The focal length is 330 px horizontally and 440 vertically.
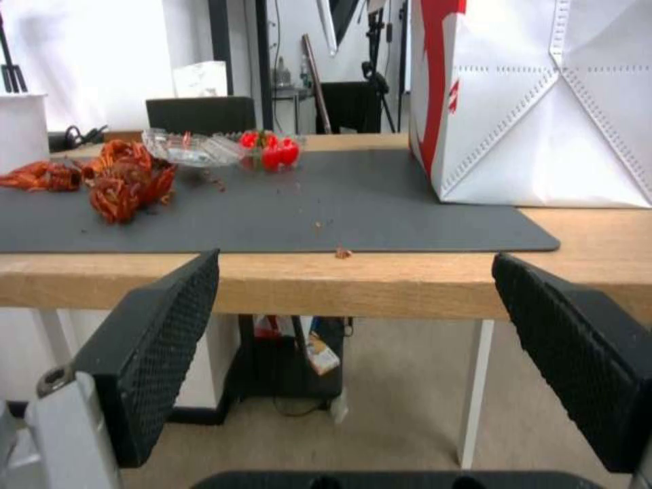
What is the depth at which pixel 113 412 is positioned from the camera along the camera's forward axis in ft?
0.221

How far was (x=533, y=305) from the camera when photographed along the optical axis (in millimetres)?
99

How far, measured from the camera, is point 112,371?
0.066 metres

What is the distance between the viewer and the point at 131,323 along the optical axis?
0.258 feet

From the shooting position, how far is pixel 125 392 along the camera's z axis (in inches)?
2.63

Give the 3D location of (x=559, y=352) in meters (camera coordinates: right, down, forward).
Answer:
(0.062, 0.021, 0.088)

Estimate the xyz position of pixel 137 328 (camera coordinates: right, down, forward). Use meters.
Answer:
(-0.044, 0.015, 0.077)

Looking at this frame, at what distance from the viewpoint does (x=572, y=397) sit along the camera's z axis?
0.084m

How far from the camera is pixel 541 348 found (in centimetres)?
9.6

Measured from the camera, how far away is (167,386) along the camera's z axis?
8.3 cm

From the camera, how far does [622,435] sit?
0.070 meters

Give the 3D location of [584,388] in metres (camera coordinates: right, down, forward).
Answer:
(0.062, 0.026, 0.079)
